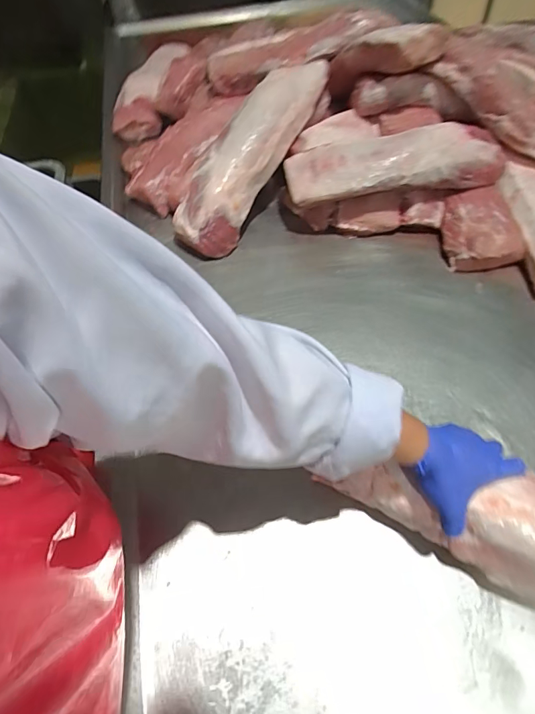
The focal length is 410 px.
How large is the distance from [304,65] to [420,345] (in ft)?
2.258

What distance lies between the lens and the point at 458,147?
2.514ft

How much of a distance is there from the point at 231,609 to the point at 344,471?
0.766 ft

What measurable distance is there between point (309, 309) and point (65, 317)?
56.6cm

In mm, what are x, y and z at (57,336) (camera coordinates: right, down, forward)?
(-100, -10, 196)

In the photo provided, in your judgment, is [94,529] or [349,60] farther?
[349,60]

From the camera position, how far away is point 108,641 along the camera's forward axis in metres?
0.316

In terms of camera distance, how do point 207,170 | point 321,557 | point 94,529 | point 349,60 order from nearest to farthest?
1. point 94,529
2. point 321,557
3. point 207,170
4. point 349,60

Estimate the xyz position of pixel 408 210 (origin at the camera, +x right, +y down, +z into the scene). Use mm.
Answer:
(284, -294, 823)

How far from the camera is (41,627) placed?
230 mm

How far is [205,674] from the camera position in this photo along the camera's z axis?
1.442ft

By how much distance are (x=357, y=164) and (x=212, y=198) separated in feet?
0.915

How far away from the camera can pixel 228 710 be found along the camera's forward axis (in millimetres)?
422

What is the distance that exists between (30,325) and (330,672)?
0.468 meters

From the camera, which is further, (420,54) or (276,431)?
(420,54)

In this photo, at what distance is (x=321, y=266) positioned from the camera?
2.640ft

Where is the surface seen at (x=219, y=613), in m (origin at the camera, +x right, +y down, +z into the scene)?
(-0.056, 0.299, 0.477)

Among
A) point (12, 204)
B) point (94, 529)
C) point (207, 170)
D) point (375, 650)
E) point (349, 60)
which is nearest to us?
point (12, 204)

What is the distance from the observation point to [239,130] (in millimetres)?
773

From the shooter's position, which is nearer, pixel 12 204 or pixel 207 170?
pixel 12 204

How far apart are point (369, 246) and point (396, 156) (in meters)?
0.168

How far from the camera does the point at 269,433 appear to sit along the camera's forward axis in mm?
337

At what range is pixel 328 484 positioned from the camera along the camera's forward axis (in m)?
0.535
